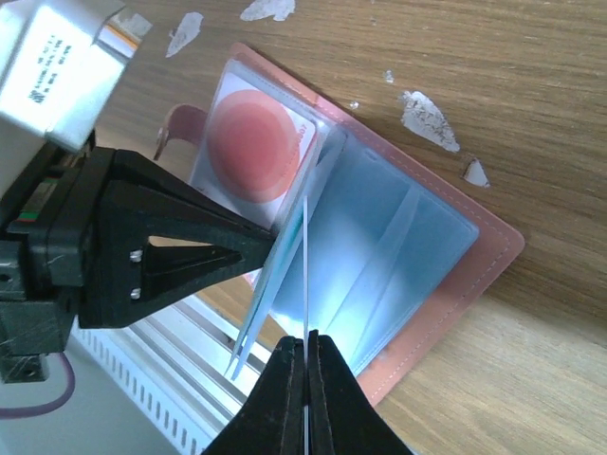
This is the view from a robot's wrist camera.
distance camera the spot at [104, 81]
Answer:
Looks like 10.8 centimeters.
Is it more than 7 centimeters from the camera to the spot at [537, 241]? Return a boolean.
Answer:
true
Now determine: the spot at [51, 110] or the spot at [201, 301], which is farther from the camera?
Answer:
The spot at [201, 301] is the farther one.
